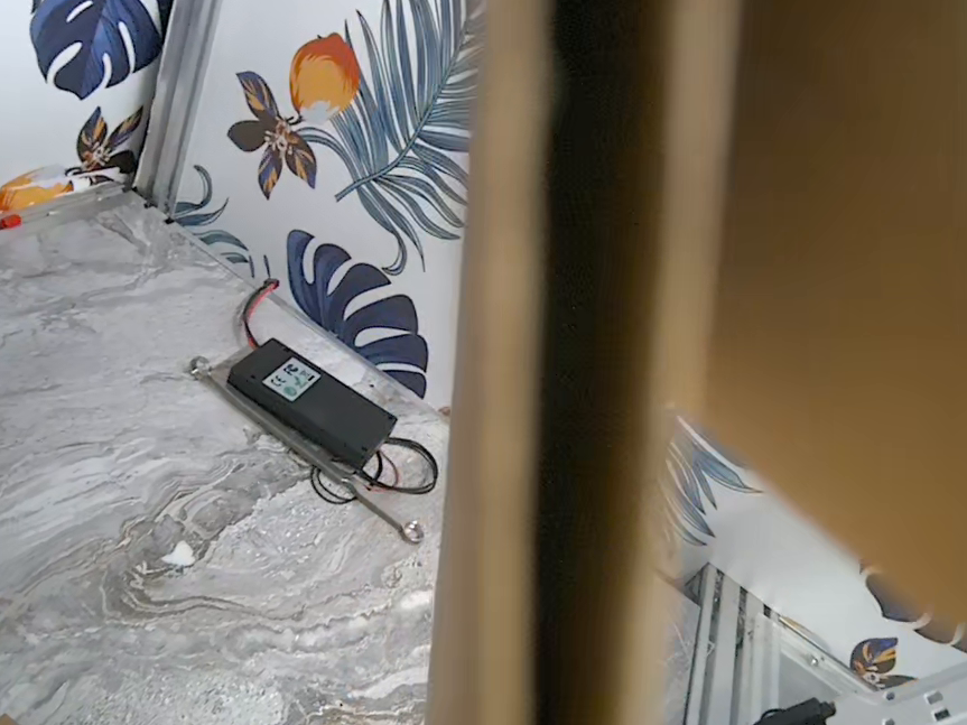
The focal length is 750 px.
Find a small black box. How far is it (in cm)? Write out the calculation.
Pixel: (279, 380)
Endpoints: (243, 357), (379, 446)
Size in pixels = √((379 − 243)² + (446 − 357)²) = 163 px
Physical size ≈ 14.0 cm
Depth = focal length × physical size / size in pixels = 750 × 14.0 / 163 = 64.4 cm
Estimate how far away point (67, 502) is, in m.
0.52
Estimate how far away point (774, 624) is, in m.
0.80
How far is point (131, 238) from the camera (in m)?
0.75
